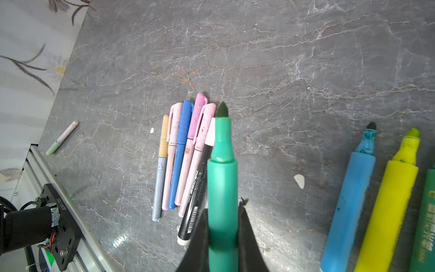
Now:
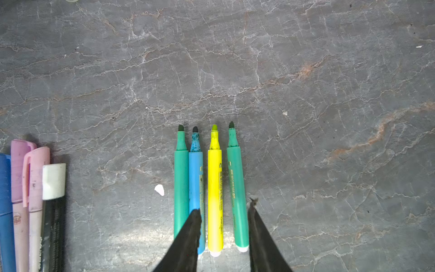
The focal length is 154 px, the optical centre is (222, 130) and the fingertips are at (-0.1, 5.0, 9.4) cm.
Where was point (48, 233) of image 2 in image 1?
[202, 170]
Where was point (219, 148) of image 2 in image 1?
[415, 164]
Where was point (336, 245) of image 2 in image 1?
out of view
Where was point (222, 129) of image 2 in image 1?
[423, 141]
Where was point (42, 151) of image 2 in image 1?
[212, 106]
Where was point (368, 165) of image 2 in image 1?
out of view
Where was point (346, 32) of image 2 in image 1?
out of view
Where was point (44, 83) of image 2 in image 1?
[224, 54]
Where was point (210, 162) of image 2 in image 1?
[394, 178]
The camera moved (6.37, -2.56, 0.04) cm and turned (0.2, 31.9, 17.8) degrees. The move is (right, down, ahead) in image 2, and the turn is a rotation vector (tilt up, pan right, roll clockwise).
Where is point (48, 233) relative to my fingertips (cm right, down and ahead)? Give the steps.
Match in image 1: (202, 170)
Lens distortion: small
With the camera's turn undone = (202, 170) rotated by (-0.2, -31.9, -17.8) degrees = (117, 201)
Parallax in x = 117 − 48 = 69 px
Pixels from centre = 117 − 222 = -105 px
Depth = (focal length × move right − pixels from centre × move ahead) ÷ parallax = (154 × 6.37 − (-105) × 0.04) ÷ 69 = (980.98 − (-4.2)) ÷ 69 = 985.18 ÷ 69 = 14.3 cm
Right of the camera ≈ -16.2 cm
Down from the camera ≈ 8.9 cm
Offset = (right, down, depth) − fingertips = (-16.2, 8.9, 14.3) − (-0.1, 5.0, 9.4) = (-16.1, 3.9, 4.9) cm
Would the fingertips close on that exact spot? no
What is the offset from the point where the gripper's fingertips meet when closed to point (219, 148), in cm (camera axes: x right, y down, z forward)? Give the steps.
Match in image 1: (415, 164)
Lens distortion: small
With the camera's turn undone = (415, 164) rotated by (-0.2, -31.9, -17.8) degrees = (278, 123)
Parallax in x = 278 − 219 = 59 px
Pixels from centre = 278 − 222 = 56 px
Depth = (focal length × move right − pixels from centre × move ahead) ÷ parallax = (154 × 6.37 − 56 × 0.04) ÷ 59 = (980.98 − 2.24) ÷ 59 = 978.74 ÷ 59 = 16.6 cm
Right of the camera ≈ -0.4 cm
Down from the camera ≈ 1.8 cm
Offset = (right, down, depth) − fingertips = (-0.4, 1.8, 16.6) − (-0.1, 5.0, 9.4) = (-0.3, -3.2, 7.2) cm
Would the fingertips close on that exact spot? no
